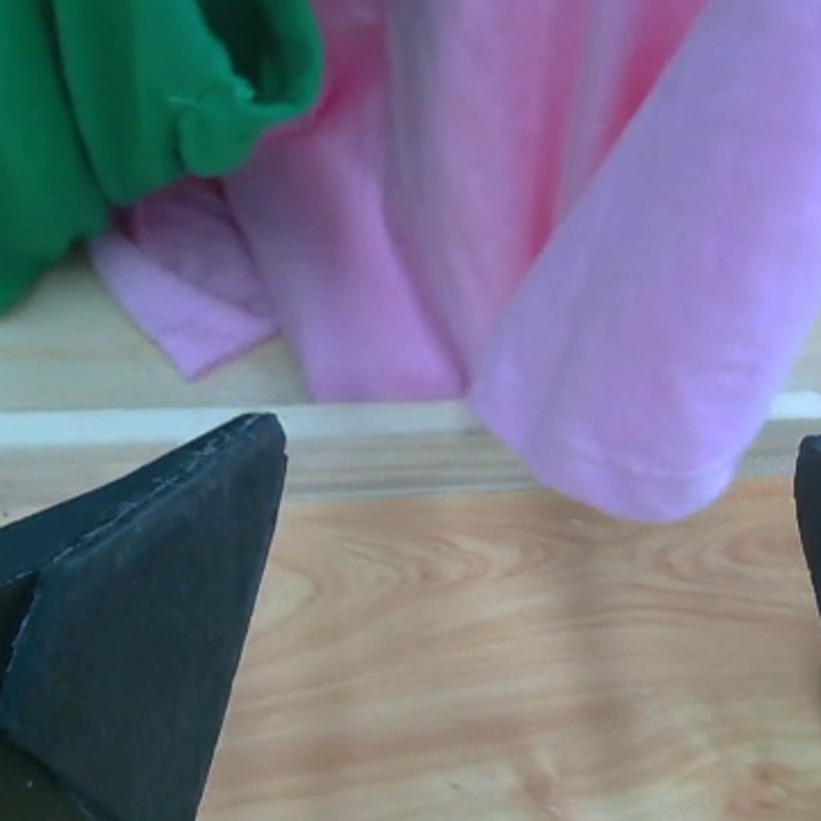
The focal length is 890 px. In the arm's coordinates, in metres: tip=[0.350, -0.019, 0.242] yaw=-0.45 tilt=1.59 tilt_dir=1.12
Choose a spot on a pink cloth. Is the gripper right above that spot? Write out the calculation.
Pink cloth: at (642, 19)
Going straight down, the gripper lands at: (409, 792)
Error right in the image ~ 0.019 m
Error up in the image ~ 0.108 m
Image right, in the arm's axes = (cos(yaw), sin(yaw)) = (cos(-0.45), sin(-0.45)) = (0.900, -0.435)
Image up, in the arm's axes = (-sin(yaw), cos(yaw)) = (0.435, 0.900)
Move = error right * image right + error up * image up = 0.019 * (0.900, -0.435) + 0.108 * (0.435, 0.900) = (0.064, 0.089) m
Target = tip + move = (0.350, -0.019) + (0.064, 0.089) = (0.414, 0.070) m
Length of the move = sqrt(0.064**2 + 0.089**2) = 0.110 m
Lined up (within 0.02 m)? 0.110 >= 0.02, so no
